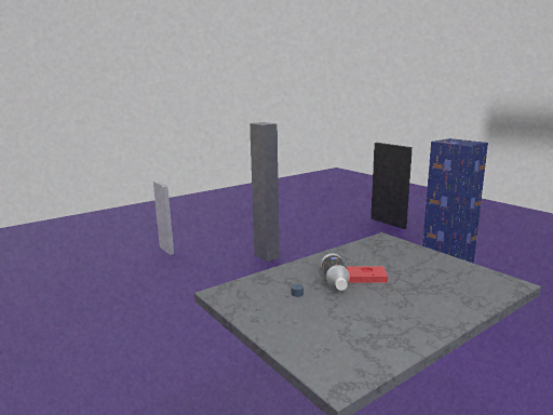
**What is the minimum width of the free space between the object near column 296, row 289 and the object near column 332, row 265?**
around 6.9 cm

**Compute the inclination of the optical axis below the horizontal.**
around 17°

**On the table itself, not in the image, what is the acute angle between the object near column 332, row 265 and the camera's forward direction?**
around 3°

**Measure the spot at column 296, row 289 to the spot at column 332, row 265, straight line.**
around 12.4 cm

